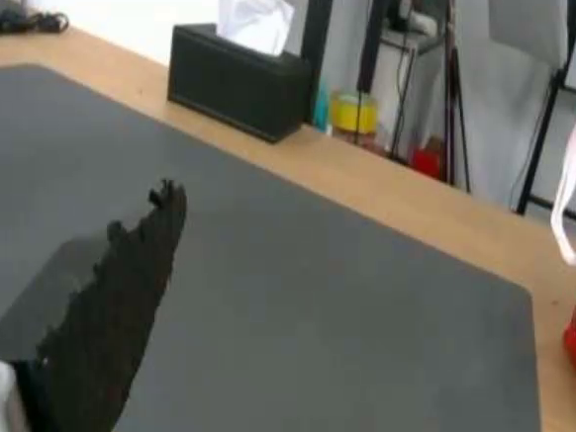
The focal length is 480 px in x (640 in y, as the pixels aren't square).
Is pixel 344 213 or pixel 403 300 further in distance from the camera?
pixel 344 213

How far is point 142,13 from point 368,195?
618mm

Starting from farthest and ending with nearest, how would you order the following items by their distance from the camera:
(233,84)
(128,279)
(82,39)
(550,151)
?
(550,151) → (82,39) → (233,84) → (128,279)

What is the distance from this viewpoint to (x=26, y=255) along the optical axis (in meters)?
0.435

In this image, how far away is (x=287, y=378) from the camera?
1.252ft

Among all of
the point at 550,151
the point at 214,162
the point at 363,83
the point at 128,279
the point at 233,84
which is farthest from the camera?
the point at 550,151

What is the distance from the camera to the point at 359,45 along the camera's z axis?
163.5cm

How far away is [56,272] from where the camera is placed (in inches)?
3.63

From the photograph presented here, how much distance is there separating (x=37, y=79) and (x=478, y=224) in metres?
0.667

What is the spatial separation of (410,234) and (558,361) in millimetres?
207

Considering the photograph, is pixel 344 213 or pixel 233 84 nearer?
pixel 344 213

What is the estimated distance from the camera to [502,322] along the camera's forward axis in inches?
19.39

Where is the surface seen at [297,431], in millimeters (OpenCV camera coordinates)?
(7, 114, 345)

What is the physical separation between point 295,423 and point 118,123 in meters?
0.467

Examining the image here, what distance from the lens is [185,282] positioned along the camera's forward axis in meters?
0.444

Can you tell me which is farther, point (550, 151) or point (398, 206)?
point (550, 151)

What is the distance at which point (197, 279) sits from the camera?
45.3 centimetres

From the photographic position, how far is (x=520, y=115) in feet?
9.283

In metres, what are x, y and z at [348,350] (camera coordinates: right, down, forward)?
(0.053, 0.087, 0.418)

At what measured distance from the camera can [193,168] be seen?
62.8 cm

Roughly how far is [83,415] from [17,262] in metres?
0.386

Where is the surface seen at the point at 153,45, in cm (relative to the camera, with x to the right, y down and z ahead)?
(-27.5, -26.5, 103.3)

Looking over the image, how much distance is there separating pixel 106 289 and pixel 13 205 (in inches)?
17.85
